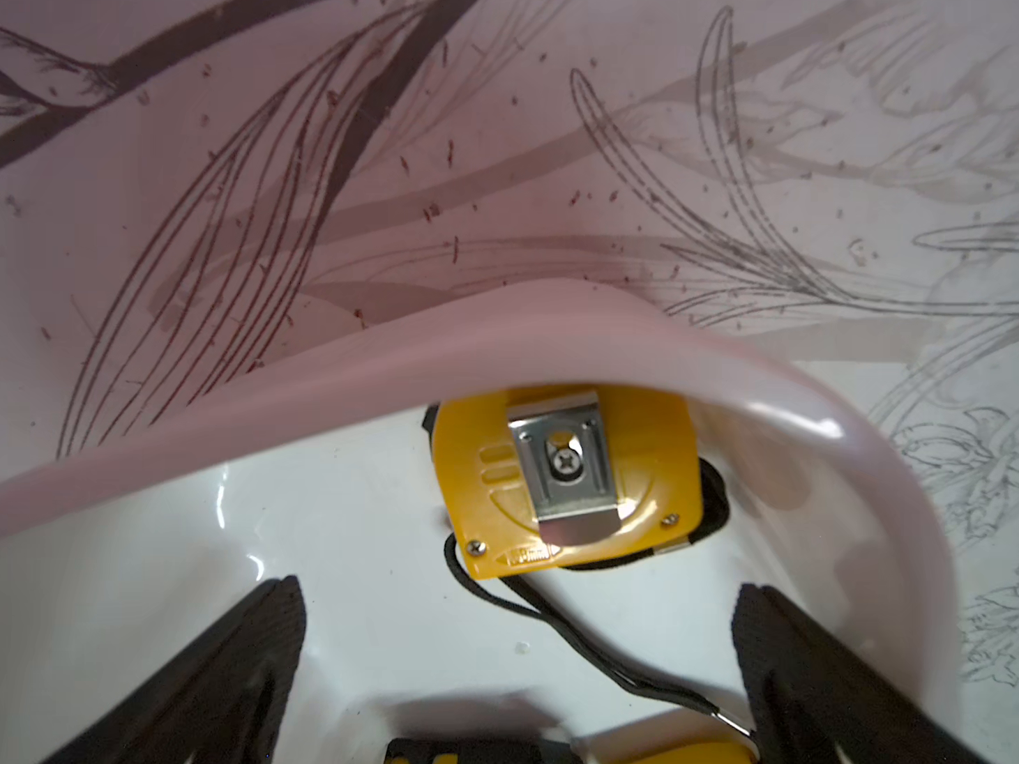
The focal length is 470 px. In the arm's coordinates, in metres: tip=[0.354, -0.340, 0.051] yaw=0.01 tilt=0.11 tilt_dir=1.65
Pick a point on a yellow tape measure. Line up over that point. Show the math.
Yellow tape measure: pixel (570, 478)
Where the gripper would land: (524, 560)
Error right in the picture ≈ 0.010 m
Error up in the picture ≈ 0.023 m
Picture right, in the arm's axes = (cos(yaw), sin(yaw)) = (cos(0.01), sin(0.01)) = (1.000, 0.010)
Picture up, in the arm's axes = (-sin(yaw), cos(yaw)) = (-0.010, 1.000)
Move = error right × picture right + error up × picture up = 0.010 × (1.000, 0.010) + 0.023 × (-0.010, 1.000) = (0.010, 0.023) m
New position = tip + move = (0.354, -0.340) + (0.010, 0.023) = (0.364, -0.317) m
Distance to move = √(0.010² + 0.023²) = 0.025 m
Lined up before the move (within 0.02 m)? 0.025 ≥ 0.02, so no
